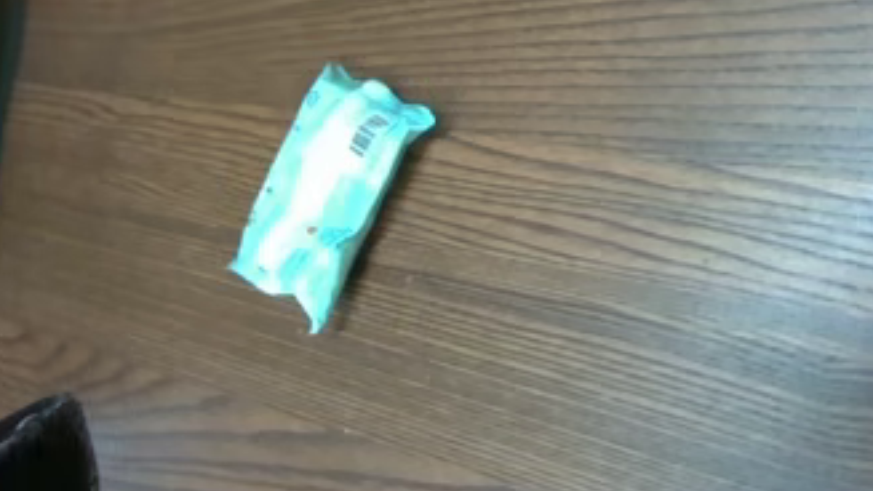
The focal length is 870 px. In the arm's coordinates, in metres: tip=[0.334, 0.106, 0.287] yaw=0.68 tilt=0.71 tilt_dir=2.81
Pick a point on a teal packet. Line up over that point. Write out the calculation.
Teal packet: at (351, 134)
Going straight down, the gripper lands at: (806, 311)
Error right in the picture ~ -0.214 m
Error up in the picture ~ 0.083 m
Picture right, in the arm's axes = (cos(yaw), sin(yaw)) = (cos(0.68), sin(0.68)) = (0.778, 0.629)
Picture up, in the arm's axes = (-sin(yaw), cos(yaw)) = (-0.629, 0.778)
Move = error right * picture right + error up * picture up = -0.214 * (0.778, 0.629) + 0.083 * (-0.629, 0.778) = (-0.219, -0.070) m
Goal = tip + move = (0.334, 0.106) + (-0.219, -0.070) = (0.115, 0.036) m
Length of the move = sqrt((-0.219)**2 + (-0.070)**2) = 0.230 m
Lined up before moving (within 0.02 m)? 0.230 >= 0.02, so no
